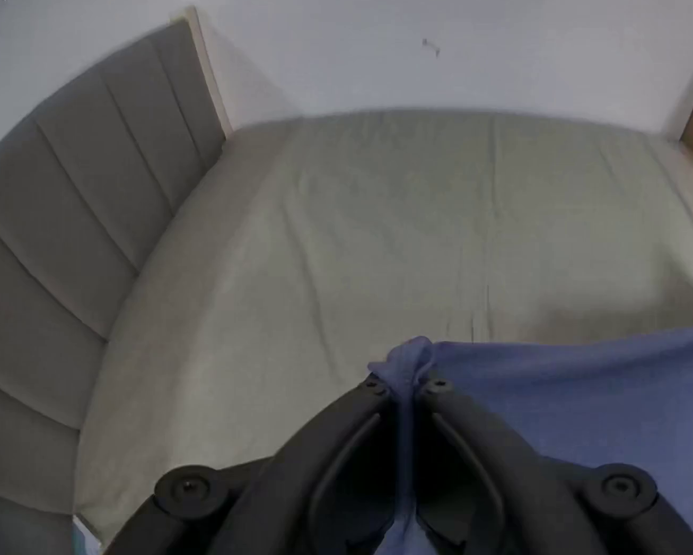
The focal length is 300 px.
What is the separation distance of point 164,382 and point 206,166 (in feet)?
1.78

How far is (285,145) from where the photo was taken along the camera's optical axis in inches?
26.19

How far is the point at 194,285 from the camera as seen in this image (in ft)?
1.51

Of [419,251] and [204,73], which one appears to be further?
[204,73]

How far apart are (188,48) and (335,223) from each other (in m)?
0.60

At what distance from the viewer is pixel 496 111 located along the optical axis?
636 mm

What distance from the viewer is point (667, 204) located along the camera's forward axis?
36.5 cm

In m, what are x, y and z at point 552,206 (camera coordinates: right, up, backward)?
(0.350, 0.118, -0.421)

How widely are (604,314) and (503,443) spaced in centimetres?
38.3

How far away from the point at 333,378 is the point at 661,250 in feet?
1.88

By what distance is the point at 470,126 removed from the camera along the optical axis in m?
0.60

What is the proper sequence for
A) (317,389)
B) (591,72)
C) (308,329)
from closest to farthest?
(317,389) < (308,329) < (591,72)

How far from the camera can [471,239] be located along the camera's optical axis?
41.2 cm

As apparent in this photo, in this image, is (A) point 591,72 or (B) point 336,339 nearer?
(B) point 336,339

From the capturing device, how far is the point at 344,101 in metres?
0.71

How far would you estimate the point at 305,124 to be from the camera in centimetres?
71.8

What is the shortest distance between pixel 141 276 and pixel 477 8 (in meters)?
0.90

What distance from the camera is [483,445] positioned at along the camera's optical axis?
0.06 meters

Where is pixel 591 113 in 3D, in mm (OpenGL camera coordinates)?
(675, 456, -559)

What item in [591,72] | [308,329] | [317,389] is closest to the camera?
[317,389]

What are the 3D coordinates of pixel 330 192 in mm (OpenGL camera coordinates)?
(-32, 150, -526)

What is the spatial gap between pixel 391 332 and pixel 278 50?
28.23 inches

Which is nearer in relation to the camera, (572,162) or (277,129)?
(572,162)
